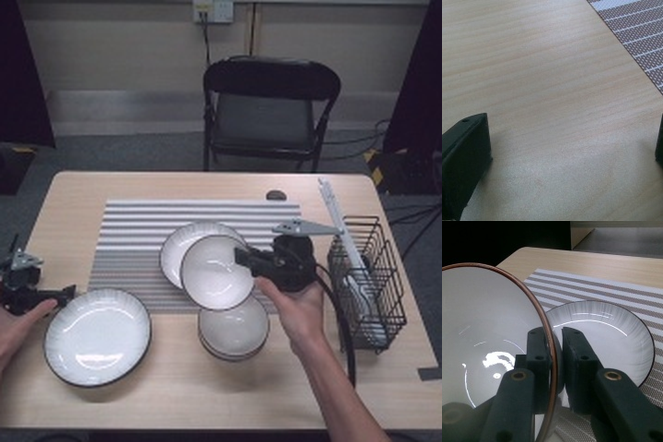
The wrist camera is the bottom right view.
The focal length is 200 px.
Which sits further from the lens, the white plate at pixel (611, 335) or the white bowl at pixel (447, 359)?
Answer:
the white plate
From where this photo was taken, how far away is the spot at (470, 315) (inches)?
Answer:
around 6.4in
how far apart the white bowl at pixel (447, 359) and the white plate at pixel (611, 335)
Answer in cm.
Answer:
around 22.7cm
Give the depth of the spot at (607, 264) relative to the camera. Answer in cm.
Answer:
around 45.2cm
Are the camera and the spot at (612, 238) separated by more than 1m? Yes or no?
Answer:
yes
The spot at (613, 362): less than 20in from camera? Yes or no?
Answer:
yes
